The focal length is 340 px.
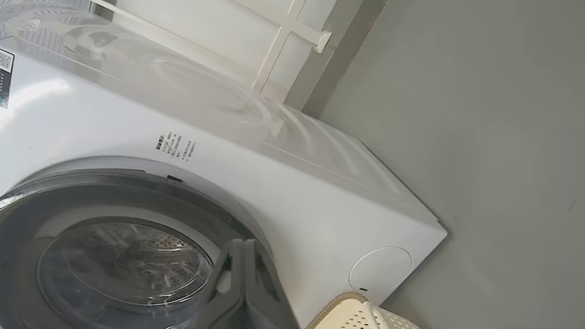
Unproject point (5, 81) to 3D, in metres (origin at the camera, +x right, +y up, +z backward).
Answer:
(-0.329, 0.099, -0.340)

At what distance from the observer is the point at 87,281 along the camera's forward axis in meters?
0.50

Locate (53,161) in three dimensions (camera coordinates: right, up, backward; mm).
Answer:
(-306, 6, -388)

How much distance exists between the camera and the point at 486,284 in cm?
49.2

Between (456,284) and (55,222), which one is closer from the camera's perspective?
(55,222)

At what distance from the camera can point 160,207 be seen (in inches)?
15.32

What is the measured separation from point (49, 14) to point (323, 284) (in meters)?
0.64

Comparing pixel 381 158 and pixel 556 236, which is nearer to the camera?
pixel 556 236

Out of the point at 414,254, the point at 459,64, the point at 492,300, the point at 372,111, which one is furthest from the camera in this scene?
the point at 372,111

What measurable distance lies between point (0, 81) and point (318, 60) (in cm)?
94.3

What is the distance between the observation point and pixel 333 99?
3.825ft

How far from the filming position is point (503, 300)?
0.47 m

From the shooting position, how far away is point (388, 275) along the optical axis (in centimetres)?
58.5

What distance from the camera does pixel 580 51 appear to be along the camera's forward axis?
519mm

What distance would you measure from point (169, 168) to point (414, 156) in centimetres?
50.8

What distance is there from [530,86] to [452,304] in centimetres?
34.8

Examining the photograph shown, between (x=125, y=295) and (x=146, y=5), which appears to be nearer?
(x=125, y=295)

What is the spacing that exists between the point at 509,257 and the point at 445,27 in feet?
1.76

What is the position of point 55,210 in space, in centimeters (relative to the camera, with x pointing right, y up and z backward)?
(-29.6, -5.6, -37.4)

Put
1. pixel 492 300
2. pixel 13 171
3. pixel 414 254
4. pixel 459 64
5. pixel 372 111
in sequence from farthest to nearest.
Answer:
pixel 372 111
pixel 459 64
pixel 414 254
pixel 492 300
pixel 13 171

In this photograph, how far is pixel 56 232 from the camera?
402 mm

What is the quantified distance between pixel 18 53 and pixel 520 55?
0.72m

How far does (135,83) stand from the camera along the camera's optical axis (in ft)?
1.40
